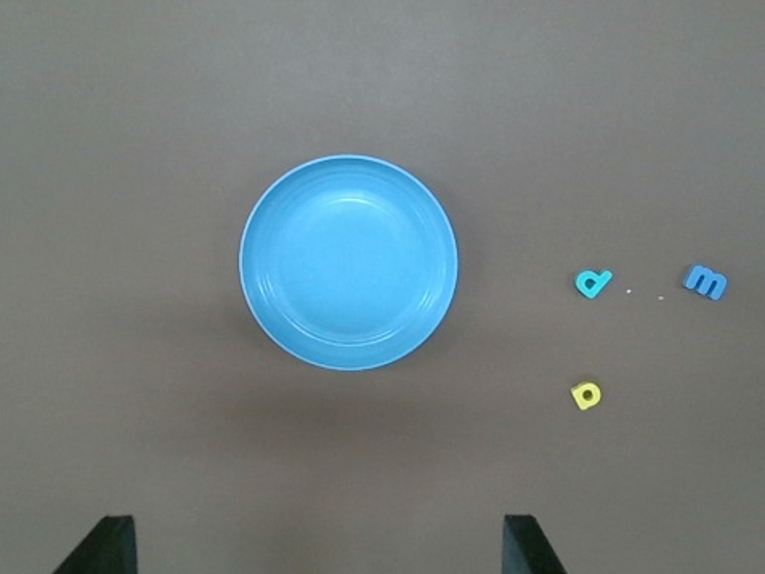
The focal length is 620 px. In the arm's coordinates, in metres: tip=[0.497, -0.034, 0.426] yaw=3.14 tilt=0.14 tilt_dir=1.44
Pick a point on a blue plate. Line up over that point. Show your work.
Blue plate: at (347, 258)
Where the gripper would land: (357, 256)
Offset right in the image ≈ -0.010 m
Offset up in the image ≈ -0.002 m
Image right, in the arm's axes = (cos(yaw), sin(yaw)) = (cos(3.14), sin(3.14)) = (-1.000, 0.002)
Image up, in the arm's axes = (-sin(yaw), cos(yaw)) = (-0.002, -1.000)
Move = offset right × image right + offset up × image up = -0.010 × (-1.000, 0.002) + (-0.002) × (-0.002, -1.000) = (0.010, 0.002) m
New position = tip + move = (0.497, -0.034) + (0.010, 0.002) = (0.507, -0.032) m
Length of the move = √(0.010² + 0.002²) = 0.010 m
Already lined up (within 0.02 m)? 0.010 < 0.02, so yes
